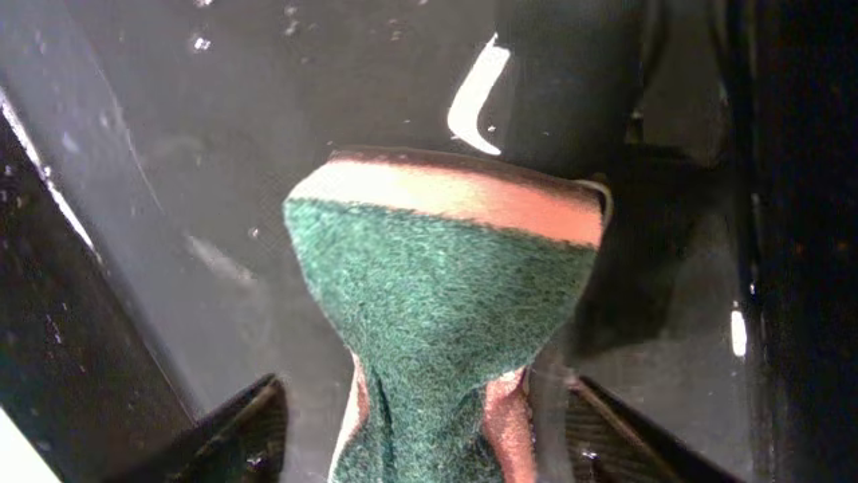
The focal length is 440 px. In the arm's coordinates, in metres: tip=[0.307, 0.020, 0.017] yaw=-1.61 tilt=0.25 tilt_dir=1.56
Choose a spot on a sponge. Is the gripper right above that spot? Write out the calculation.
Sponge: at (443, 269)
Where the gripper would land: (424, 399)
Offset right in the image ~ 0.004 m
Offset up in the image ~ 0.035 m
Image right, in the arm's axes = (cos(yaw), sin(yaw)) = (cos(-1.61), sin(-1.61)) = (-0.039, -0.999)
Image up, in the arm's axes = (-sin(yaw), cos(yaw)) = (0.999, -0.039)
Move = offset right * image right + offset up * image up = 0.004 * (-0.039, -0.999) + 0.035 * (0.999, -0.039) = (0.035, -0.005) m
Goal = tip + move = (0.307, 0.020) + (0.035, -0.005) = (0.342, 0.015) m
Length of the move = sqrt(0.035**2 + (-0.005)**2) = 0.035 m
Lined up (within 0.02 m)? 0.035 >= 0.02, so no
